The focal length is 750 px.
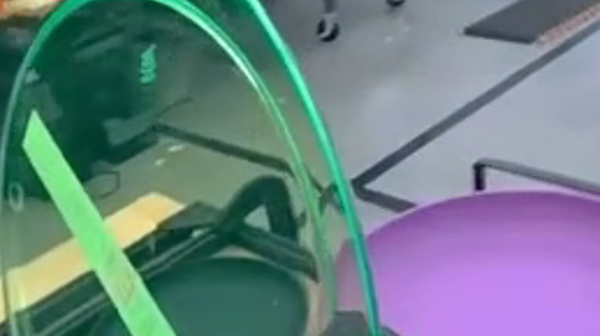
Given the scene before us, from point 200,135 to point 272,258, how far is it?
0.029 m

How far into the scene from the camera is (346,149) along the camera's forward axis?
2799mm

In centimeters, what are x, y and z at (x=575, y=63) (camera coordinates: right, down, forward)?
(112.0, -42.0, 310.0)

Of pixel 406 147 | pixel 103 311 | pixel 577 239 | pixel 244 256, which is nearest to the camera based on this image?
pixel 244 256

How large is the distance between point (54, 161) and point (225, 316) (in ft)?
0.204

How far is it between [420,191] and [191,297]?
7.619ft

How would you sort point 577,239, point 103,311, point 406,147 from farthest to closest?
point 406,147 → point 577,239 → point 103,311

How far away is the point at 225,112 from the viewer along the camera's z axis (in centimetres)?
14.6

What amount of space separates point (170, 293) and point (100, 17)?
2.44 inches

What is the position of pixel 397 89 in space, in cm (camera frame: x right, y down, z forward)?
(40.5, -32.5, 318.3)

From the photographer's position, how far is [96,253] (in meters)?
0.178

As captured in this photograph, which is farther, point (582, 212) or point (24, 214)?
point (582, 212)

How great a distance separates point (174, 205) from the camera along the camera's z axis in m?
0.162

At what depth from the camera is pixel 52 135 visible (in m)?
0.183

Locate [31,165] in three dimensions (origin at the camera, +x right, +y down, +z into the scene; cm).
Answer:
(-6.8, 0.0, 18.9)

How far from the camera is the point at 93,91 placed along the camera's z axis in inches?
6.76

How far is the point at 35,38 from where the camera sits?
0.584ft

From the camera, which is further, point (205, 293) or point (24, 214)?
point (24, 214)

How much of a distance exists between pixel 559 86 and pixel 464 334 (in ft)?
8.937

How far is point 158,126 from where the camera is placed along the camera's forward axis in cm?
16.2

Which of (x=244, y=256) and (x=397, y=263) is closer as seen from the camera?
(x=244, y=256)

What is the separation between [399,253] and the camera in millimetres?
445

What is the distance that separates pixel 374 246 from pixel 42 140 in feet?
0.937
